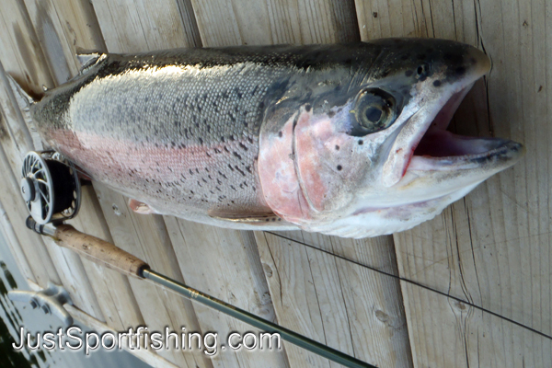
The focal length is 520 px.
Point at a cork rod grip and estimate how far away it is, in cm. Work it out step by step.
Pixel: (99, 251)
Edges: (55, 231), (148, 268)
Apparent span = √((148 − 55)² + (268 − 231)²) = 100 px
Real span ≈ 13.4 cm
Distance from the camera = focal length × real span ÷ apparent span = 520 × 13.4 ÷ 100 = 69.7 cm
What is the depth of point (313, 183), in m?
0.420
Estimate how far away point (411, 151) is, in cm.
36.6
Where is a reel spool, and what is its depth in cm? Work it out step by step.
Pixel: (50, 187)
Edges: (39, 153), (60, 221)
Apparent span = √((60 − 39)² + (221 − 153)²) = 71 px
Real span ≈ 10.1 cm
Distance from the camera = focal length × real span ÷ apparent span = 520 × 10.1 ÷ 71 = 74.0 cm
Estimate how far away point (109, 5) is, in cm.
63.7
